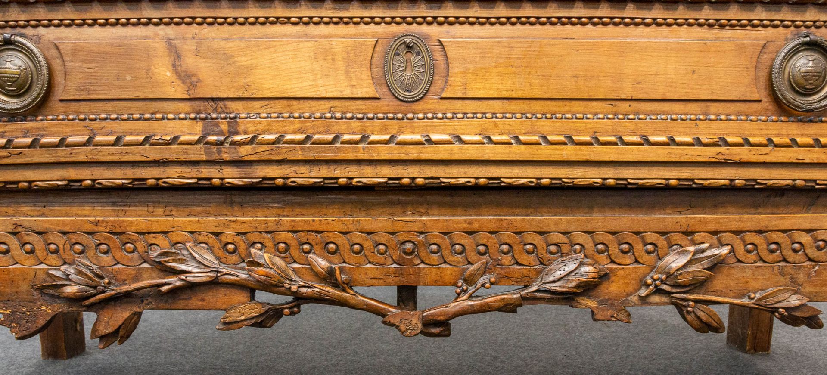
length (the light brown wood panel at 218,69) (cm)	27.7
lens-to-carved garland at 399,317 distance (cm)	82.1
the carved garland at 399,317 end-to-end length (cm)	75.9
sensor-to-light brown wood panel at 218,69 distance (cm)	79.2
